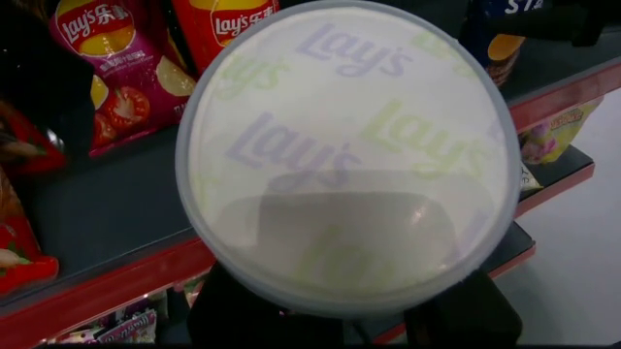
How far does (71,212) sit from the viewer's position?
12.70 inches

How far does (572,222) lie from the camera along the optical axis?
1283mm

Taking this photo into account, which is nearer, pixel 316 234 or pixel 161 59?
pixel 316 234

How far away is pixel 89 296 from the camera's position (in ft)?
0.908

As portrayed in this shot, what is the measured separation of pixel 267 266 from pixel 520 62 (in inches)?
19.69

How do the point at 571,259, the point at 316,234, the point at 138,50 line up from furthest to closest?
the point at 571,259 > the point at 138,50 > the point at 316,234

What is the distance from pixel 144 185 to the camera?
13.39 inches

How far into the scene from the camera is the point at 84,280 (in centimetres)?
27.5

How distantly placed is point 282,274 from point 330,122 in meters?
0.038

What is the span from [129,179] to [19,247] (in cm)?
10.9

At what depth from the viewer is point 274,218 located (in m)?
0.070

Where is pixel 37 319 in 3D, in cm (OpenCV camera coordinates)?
(-23.2, 12.1, 26.7)

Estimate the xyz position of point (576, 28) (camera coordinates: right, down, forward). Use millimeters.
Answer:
(251, -141, 294)

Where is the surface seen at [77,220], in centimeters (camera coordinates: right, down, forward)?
(-23.3, 4.3, 31.5)

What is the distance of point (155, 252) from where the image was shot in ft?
0.941

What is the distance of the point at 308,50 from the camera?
84mm

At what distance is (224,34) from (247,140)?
186 millimetres

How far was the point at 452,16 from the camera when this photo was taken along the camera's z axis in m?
0.435

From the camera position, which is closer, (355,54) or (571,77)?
(355,54)

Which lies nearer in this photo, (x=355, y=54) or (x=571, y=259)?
(x=355, y=54)

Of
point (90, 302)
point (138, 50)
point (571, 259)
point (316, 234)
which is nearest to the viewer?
point (316, 234)

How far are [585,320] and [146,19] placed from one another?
1519 mm

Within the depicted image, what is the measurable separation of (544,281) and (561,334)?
0.177 m
